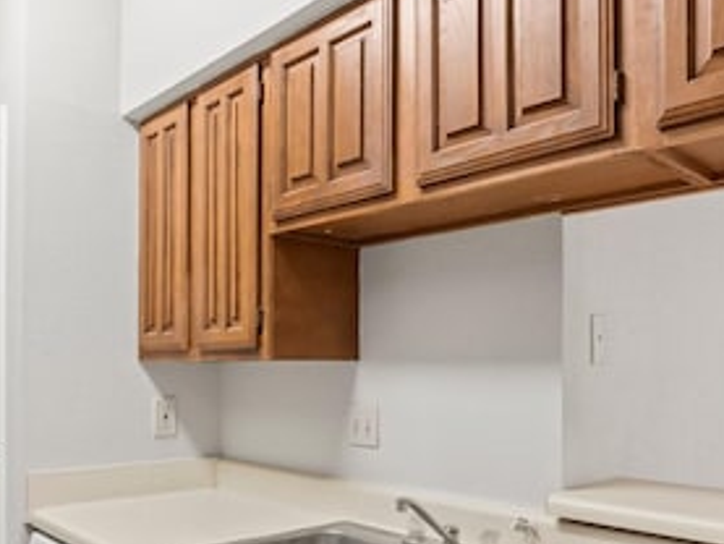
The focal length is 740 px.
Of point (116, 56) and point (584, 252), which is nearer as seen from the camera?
point (584, 252)

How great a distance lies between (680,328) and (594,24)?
112cm

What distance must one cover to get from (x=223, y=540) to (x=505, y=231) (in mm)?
1019

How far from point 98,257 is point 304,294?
0.78m

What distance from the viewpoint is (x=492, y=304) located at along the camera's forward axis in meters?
1.74

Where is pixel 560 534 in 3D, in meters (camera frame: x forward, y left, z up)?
(1.47, -0.41, -0.54)

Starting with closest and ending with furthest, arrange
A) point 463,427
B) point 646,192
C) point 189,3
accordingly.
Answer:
point 646,192 < point 463,427 < point 189,3

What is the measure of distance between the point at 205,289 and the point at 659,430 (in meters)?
1.33

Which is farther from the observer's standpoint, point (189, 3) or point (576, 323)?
point (189, 3)

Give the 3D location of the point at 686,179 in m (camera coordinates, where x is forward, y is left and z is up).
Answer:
(1.39, -0.60, 0.16)

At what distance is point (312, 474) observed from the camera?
218cm

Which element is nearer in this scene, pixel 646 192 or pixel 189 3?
pixel 646 192

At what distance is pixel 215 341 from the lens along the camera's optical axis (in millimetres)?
2054

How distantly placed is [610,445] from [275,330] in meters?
0.87

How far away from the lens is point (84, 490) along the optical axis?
2.21 m

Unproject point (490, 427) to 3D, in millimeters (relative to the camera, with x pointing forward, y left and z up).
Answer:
(1696, -298, -366)

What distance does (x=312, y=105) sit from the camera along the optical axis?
1.78m

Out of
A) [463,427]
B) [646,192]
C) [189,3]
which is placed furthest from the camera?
[189,3]

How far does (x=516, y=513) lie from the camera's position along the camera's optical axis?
1569mm

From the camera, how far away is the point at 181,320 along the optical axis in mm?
2189

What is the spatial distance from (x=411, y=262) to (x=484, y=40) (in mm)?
712

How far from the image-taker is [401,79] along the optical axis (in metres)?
1.57

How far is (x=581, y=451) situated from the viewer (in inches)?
62.3
